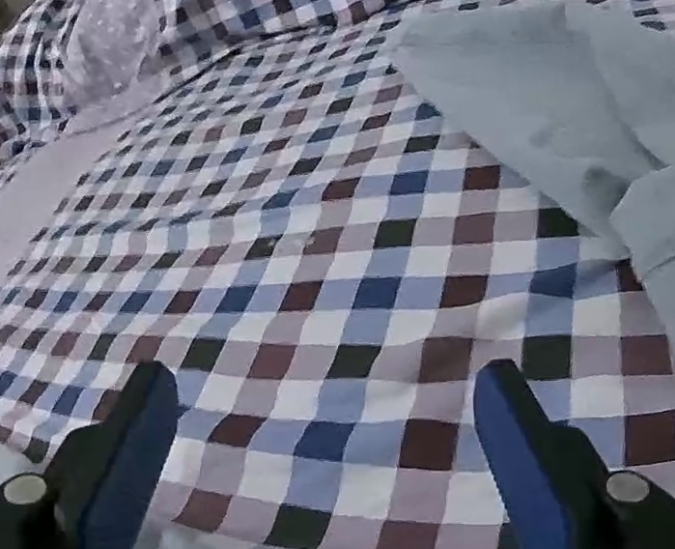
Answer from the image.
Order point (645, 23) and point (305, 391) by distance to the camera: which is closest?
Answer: Point (305, 391).
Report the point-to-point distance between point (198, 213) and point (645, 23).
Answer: 43.6 cm.
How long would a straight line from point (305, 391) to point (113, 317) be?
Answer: 19.7 cm.
